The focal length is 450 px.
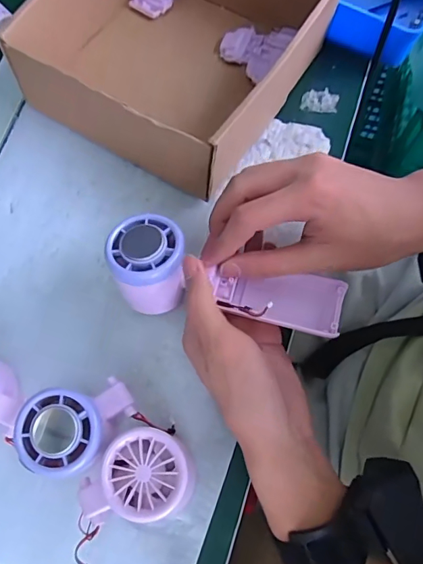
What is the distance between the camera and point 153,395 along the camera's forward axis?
0.324 meters

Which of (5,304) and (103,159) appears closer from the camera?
(5,304)

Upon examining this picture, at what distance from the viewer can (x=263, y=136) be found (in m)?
0.402

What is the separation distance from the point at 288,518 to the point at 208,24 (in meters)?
0.437

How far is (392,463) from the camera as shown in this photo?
0.276 metres

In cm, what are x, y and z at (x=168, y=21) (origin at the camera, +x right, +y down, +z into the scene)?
(-4.4, -25.1, 45.5)

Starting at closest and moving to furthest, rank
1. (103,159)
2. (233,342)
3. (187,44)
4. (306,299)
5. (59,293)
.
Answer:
(233,342) → (306,299) → (59,293) → (103,159) → (187,44)

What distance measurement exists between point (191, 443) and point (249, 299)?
0.364 feet

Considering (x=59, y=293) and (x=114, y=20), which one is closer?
(x=59, y=293)

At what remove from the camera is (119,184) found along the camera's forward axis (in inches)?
15.38

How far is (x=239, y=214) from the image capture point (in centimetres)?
28.1

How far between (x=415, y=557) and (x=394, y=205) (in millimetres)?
214

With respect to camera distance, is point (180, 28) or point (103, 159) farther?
point (180, 28)

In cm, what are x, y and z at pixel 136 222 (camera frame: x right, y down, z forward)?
(-5.4, -4.1, 31.6)

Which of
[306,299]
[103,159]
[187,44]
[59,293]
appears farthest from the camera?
[187,44]

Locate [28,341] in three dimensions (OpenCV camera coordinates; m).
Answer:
(-0.145, 0.047, 0.335)

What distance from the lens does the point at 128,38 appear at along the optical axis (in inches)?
17.44

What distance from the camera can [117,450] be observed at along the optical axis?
0.859 ft

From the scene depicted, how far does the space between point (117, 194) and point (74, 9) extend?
0.176m

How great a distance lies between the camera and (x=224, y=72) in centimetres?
43.3

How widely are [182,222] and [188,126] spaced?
0.292ft

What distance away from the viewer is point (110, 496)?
25.1cm

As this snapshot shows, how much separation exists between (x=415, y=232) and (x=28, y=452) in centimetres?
28.1
